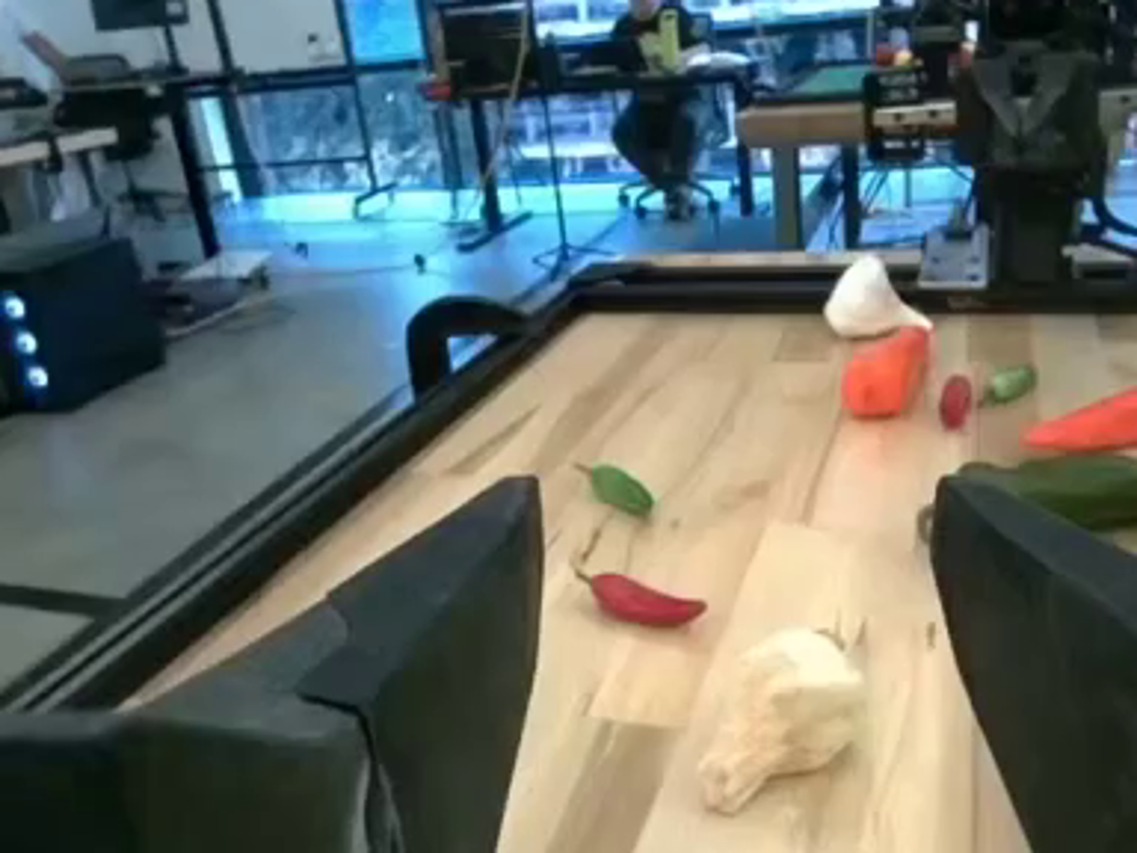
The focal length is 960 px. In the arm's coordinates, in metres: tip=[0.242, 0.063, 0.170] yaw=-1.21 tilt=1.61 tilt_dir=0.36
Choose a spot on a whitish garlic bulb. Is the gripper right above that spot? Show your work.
Whitish garlic bulb: at (795, 703)
Where the gripper would land: below the image
Gap right in the image ≈ 0.021 m
Gap up in the image ≈ 0.159 m
Image right, in the arm's axes = (cos(yaw), sin(yaw)) = (cos(-1.21), sin(-1.21)) = (0.353, -0.936)
Image up, in the arm's axes = (-sin(yaw), cos(yaw)) = (0.936, 0.353)
Move = gap right · image right + gap up · image up = 0.021 · (0.353, -0.936) + 0.159 · (0.936, 0.353) = (0.156, 0.036) m
Target = tip + move = (0.242, 0.063) + (0.156, 0.036) = (0.398, 0.099) m
Length of the move = √(0.156² + 0.036²) = 0.160 m
Lined up (within 0.02 m)? 0.160 ≥ 0.02, so no
